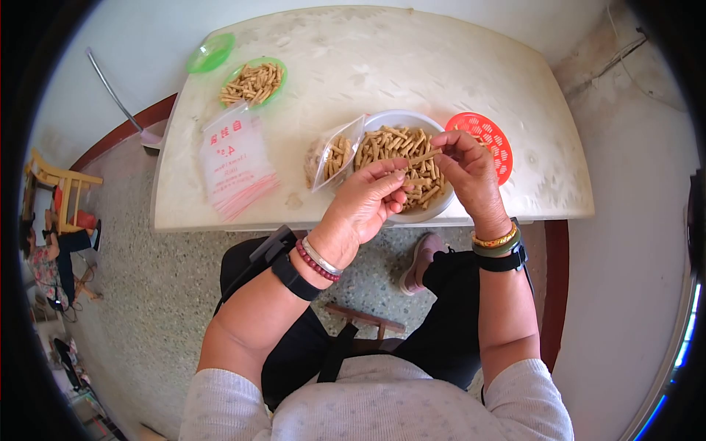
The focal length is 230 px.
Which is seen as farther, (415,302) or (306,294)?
(415,302)

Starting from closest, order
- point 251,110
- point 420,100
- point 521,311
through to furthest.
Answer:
point 521,311 < point 251,110 < point 420,100

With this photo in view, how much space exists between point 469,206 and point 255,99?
433 mm

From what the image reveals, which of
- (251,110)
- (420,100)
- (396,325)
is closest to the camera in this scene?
(251,110)

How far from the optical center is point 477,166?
0.231 metres

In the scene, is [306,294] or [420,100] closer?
[306,294]

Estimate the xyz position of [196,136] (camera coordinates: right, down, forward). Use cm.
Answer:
(-38.6, -21.0, 39.1)

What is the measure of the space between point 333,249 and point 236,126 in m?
0.335

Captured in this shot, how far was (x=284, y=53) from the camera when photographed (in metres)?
0.430

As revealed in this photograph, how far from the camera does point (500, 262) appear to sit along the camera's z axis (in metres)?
0.250

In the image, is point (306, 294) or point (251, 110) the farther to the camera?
point (251, 110)

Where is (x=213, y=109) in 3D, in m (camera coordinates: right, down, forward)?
(-0.357, -0.283, 0.403)

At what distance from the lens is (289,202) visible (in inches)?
15.89

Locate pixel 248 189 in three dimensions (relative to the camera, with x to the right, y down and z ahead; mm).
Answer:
(-210, -68, 380)

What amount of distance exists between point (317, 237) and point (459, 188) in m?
0.172

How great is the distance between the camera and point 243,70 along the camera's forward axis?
37.7cm

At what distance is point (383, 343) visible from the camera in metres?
0.479

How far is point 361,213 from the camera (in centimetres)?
25.6

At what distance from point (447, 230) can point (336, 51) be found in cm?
76.1

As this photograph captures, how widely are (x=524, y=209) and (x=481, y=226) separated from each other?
30.0 cm

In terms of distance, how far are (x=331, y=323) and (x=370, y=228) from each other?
64.7 centimetres

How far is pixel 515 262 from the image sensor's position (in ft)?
0.794

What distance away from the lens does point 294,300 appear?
0.249m
